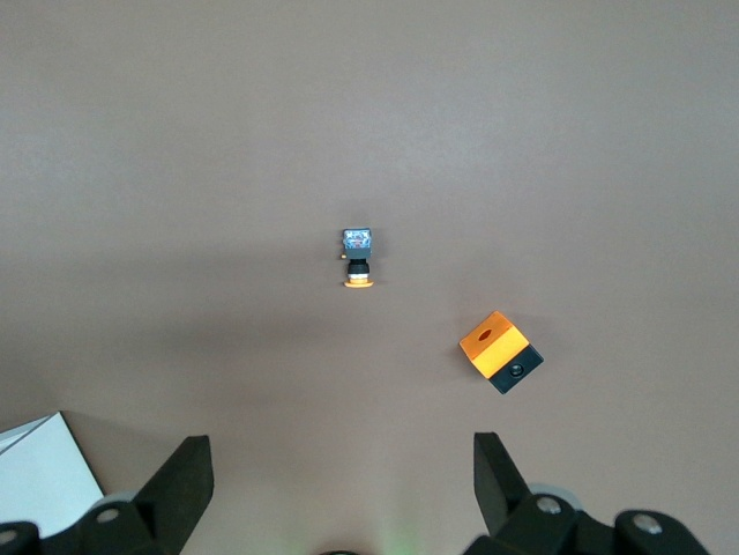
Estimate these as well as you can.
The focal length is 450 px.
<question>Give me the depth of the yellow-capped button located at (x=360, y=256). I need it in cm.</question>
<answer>roughly 58.3 cm</answer>
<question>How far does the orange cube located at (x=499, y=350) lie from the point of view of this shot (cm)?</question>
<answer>roughly 56.6 cm</answer>
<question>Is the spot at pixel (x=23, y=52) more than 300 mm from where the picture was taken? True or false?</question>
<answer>true</answer>
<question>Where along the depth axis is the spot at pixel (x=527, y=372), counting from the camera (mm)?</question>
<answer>roughly 575 mm</answer>
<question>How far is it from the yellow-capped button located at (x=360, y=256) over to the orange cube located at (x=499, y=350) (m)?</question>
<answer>roughly 0.214 m</answer>
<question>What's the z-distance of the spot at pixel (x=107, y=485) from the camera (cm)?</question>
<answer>roughly 66.8 cm</answer>
